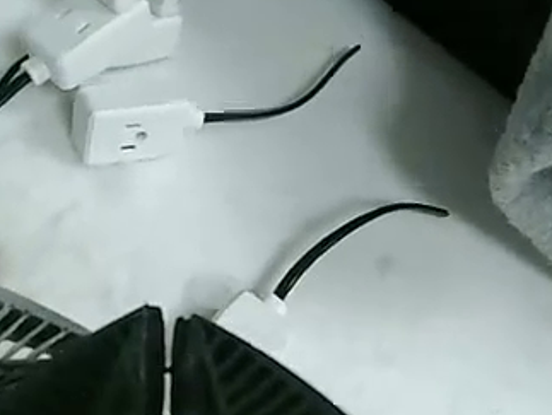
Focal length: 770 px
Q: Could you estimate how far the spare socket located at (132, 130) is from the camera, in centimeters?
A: Looks like 31.5 centimeters.
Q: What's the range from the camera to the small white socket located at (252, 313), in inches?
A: About 11.6 inches.
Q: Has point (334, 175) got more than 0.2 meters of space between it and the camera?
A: Yes
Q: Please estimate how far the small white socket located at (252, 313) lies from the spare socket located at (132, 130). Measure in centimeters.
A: It's about 9.0 centimeters.
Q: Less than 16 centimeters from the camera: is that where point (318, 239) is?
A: No
